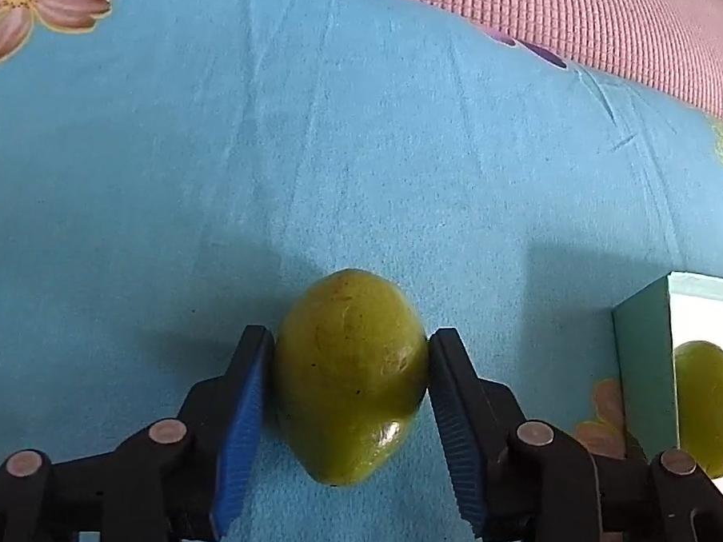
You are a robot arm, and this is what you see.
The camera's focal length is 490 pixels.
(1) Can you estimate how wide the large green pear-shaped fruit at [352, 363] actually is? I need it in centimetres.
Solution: 3.5 cm
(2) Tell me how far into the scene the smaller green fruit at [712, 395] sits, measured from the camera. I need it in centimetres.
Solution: 11.4 cm
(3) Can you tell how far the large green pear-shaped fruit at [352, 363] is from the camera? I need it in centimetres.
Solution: 10.1 cm
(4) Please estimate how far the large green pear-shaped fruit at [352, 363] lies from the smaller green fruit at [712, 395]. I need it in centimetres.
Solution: 11.7 cm
